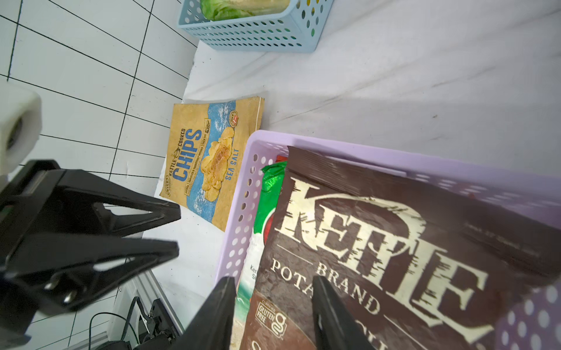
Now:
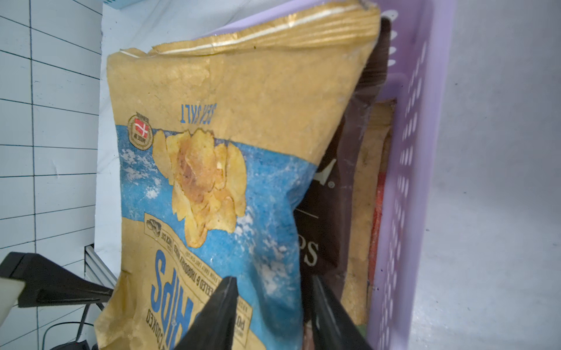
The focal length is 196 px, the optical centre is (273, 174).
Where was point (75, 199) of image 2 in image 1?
hidden
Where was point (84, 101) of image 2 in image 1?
[163, 115]
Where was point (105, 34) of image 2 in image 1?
[197, 65]
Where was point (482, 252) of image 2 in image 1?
out of view
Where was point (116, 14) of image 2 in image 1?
[212, 53]
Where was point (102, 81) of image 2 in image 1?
[181, 101]
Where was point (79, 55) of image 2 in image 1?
[169, 77]
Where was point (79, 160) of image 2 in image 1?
[147, 164]
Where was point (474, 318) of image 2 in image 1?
out of view
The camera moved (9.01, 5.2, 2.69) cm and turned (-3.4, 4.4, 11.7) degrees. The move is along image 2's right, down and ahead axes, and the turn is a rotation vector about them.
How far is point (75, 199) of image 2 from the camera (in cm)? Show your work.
Same point in image 1: hidden, so can't triangulate
Depth ~ 49.2 cm
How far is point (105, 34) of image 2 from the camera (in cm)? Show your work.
Same point in image 1: (197, 65)
Lens distortion: small, but non-square pixels can throw off triangulation
Depth ~ 42.1 cm
